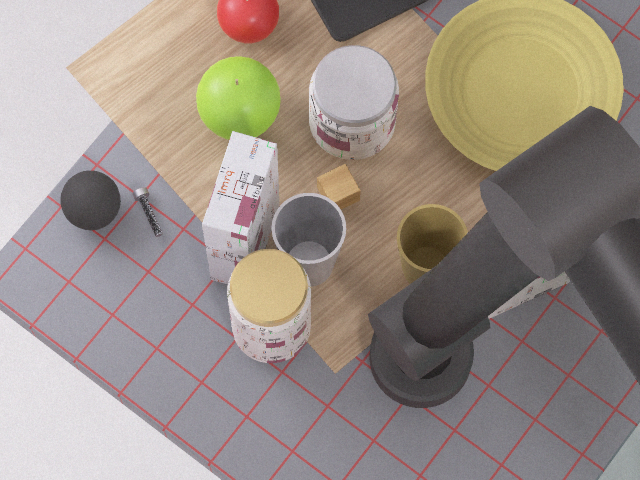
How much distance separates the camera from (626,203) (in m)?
1.14

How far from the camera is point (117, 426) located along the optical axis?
2591mm

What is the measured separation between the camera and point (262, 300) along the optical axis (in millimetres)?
1708

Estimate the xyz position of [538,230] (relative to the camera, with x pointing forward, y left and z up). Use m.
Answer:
(1.124, -0.126, 0.005)

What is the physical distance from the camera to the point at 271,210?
5.983 feet

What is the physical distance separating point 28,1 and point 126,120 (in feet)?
3.04

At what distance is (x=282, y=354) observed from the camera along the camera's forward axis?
180.2 centimetres

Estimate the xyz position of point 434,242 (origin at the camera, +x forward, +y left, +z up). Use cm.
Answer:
(185.2, -10.8, -0.2)

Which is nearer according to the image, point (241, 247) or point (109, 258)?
point (241, 247)

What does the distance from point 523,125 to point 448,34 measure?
0.379 ft

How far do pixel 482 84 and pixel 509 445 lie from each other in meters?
0.36

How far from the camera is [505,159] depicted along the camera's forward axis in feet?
6.16

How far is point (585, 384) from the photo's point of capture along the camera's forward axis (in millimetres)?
1830

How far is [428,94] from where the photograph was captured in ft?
6.20

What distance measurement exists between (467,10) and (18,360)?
97.0cm
